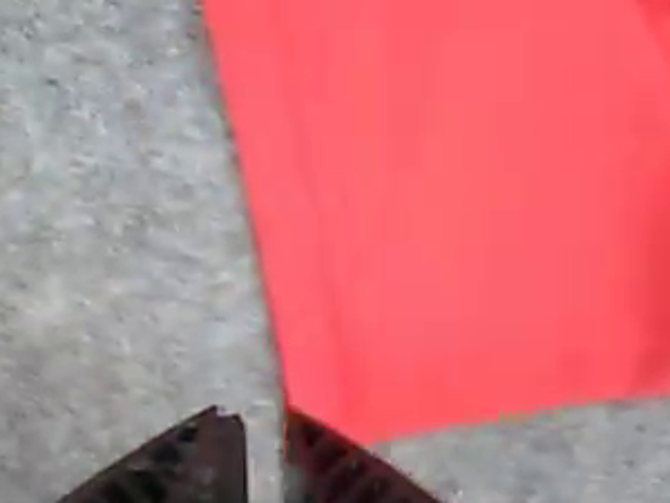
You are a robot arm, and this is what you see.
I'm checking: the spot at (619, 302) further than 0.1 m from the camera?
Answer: Yes
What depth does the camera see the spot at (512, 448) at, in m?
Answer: 0.225 m from the camera.
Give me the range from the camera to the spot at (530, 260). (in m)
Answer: Roughly 0.207 m from the viewpoint.
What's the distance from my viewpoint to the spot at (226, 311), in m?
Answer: I'd say 0.200 m.
